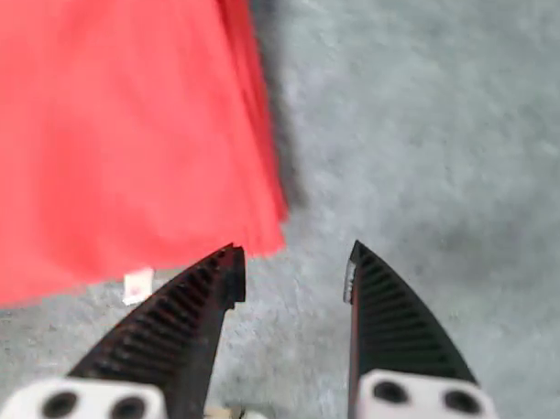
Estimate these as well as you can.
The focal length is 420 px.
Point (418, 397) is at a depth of 8 cm.
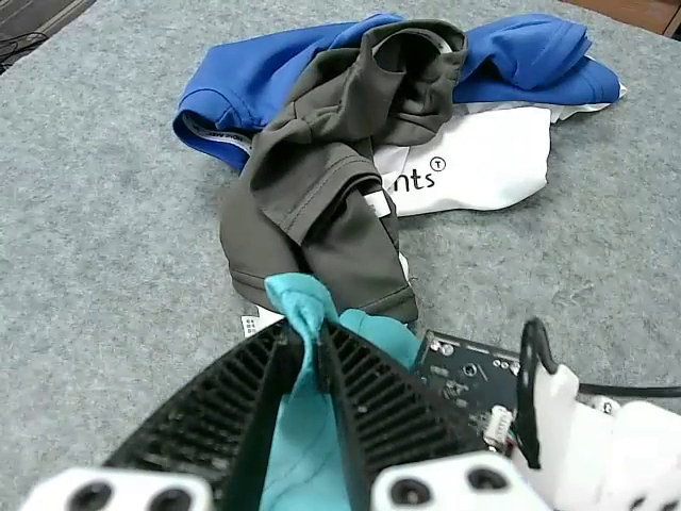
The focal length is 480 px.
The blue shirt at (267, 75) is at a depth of 37 cm.
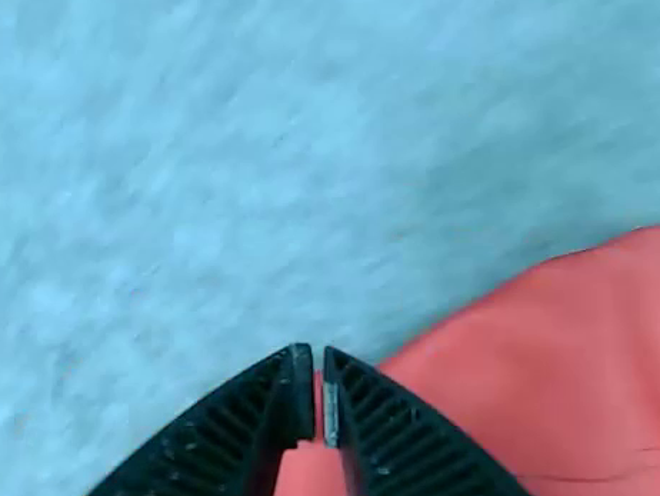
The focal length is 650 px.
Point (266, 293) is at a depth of 22 cm.
